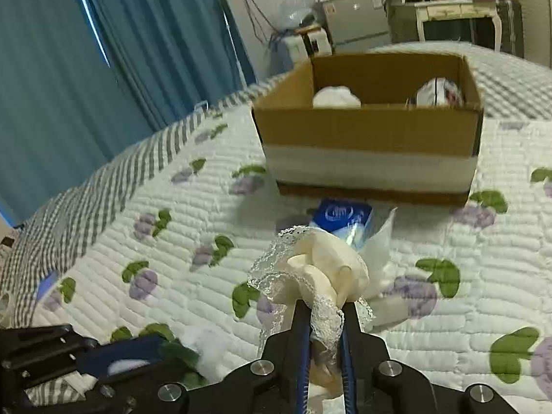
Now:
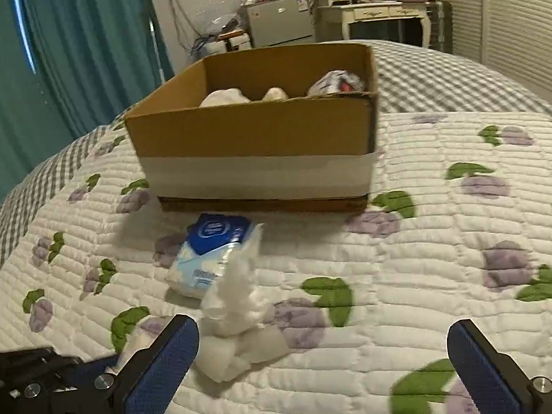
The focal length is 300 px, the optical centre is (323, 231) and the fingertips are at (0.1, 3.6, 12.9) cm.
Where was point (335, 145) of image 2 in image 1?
[445, 147]
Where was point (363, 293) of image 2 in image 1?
[468, 272]
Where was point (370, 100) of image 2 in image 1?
[479, 113]
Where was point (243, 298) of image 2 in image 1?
[380, 269]
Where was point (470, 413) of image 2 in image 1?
[548, 371]
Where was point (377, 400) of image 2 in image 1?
[479, 355]
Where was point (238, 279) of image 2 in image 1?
[378, 251]
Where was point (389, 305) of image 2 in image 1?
[489, 283]
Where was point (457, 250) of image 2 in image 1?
[539, 243]
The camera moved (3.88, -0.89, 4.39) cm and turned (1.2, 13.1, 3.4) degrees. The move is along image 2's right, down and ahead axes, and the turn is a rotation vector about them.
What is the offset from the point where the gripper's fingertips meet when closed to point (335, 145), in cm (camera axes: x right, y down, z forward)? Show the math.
Same point in image 1: (445, 147)
Lens distortion: too large to triangulate
Depth by eye ~ 21.5 cm
Right of the camera ~ 0.8 cm
Down from the camera ~ -6.4 cm
Offset = (right, down, depth) - fingertips = (0.8, -6.4, 21.5) - (0.1, 3.6, 12.9) = (0.7, -10.0, 8.6) cm
Between the fingers? no
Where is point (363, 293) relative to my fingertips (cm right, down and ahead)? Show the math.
Same point in image 1: (468, 272)
Lens distortion: too large to triangulate
Depth by eye ~ 19.9 cm
Right of the camera = (x - centre x) * depth / focal length = (363 - 323) * 19.9 / 300 = 2.7 cm
Down from the camera = (y - centre y) * depth / focal length = (293 - 231) * 19.9 / 300 = 4.1 cm
Offset = (right, down, depth) - fingertips = (2.7, 4.1, 19.9) - (0.1, 3.6, 12.9) = (2.6, 0.5, 7.0) cm
Between the fingers? no
